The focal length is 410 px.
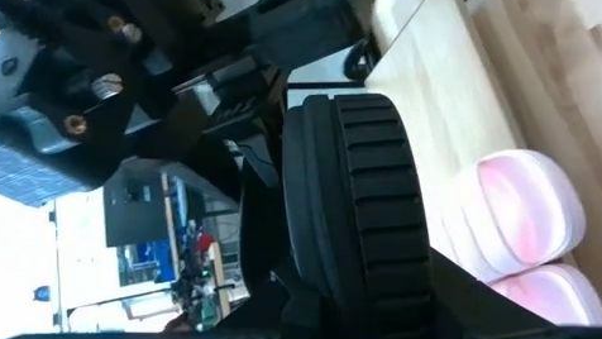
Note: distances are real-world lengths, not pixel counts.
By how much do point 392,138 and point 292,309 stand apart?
0.038 metres

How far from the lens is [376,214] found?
74 millimetres

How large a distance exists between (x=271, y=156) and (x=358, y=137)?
104 millimetres

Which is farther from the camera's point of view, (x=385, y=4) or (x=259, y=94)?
(x=385, y=4)

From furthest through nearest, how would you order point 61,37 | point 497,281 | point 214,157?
1. point 497,281
2. point 214,157
3. point 61,37

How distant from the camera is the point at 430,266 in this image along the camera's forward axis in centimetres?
7.2

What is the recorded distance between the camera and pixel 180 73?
0.165 m

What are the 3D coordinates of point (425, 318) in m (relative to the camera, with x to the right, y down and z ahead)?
(0.021, 0.025, 0.068)

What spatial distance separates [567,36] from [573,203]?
0.510ft

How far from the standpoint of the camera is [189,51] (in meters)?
0.165

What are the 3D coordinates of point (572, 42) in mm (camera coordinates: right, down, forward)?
(235, -110, 340)

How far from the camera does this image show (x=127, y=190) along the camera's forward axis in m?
3.064

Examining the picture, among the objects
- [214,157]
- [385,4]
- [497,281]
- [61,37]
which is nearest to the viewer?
[61,37]

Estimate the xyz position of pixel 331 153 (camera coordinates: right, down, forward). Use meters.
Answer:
(0.006, -0.003, 0.079)

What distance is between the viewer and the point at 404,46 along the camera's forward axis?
0.506 m

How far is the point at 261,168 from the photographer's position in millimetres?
191

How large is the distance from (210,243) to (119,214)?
68.3 centimetres

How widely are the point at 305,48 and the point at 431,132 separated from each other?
1.160 feet

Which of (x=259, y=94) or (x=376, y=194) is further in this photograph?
(x=259, y=94)

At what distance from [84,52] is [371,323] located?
123 mm

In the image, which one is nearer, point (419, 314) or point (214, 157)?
point (419, 314)

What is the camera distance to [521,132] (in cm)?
39.9

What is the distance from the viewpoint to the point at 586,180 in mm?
340
